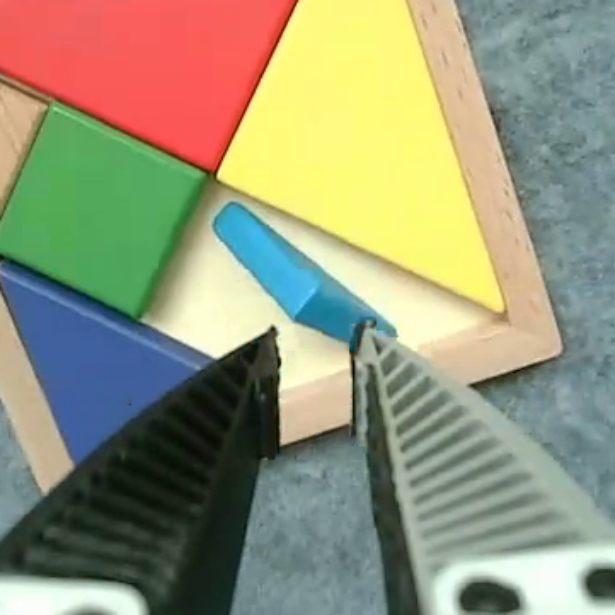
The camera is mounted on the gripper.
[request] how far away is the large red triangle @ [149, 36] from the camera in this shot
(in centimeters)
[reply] approx. 15.7 centimeters
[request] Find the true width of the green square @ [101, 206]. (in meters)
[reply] approx. 0.035 meters
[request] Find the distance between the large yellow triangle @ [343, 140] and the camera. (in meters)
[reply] approx. 0.159 meters
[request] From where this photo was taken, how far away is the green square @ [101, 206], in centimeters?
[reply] approx. 16.2 centimeters
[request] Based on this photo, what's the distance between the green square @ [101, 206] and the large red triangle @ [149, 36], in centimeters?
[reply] approx. 3.7 centimeters
